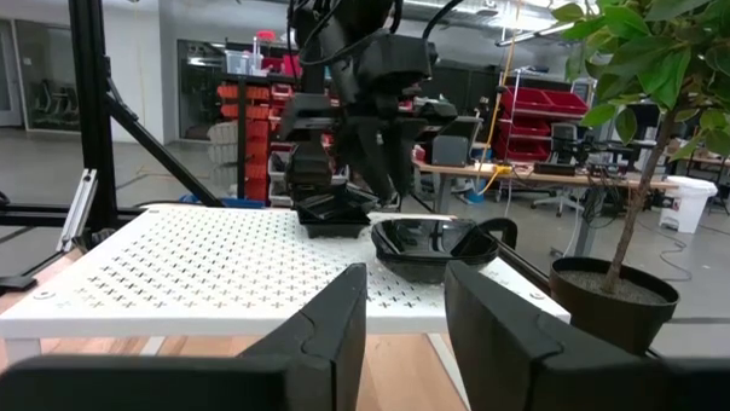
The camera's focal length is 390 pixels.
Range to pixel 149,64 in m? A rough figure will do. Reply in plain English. The estimated depth of pixel 149,64 from the camera is 4.3 meters.
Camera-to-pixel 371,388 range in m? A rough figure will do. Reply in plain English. In this image, the depth of pixel 371,388 is roughly 0.4 meters.
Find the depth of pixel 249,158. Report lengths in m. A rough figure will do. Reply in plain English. In camera coordinates, pixel 249,158 has a depth of 2.4 meters.
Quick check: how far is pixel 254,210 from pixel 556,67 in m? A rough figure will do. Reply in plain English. A string stretched from pixel 254,210 to pixel 556,67 would measure 4.7 meters.
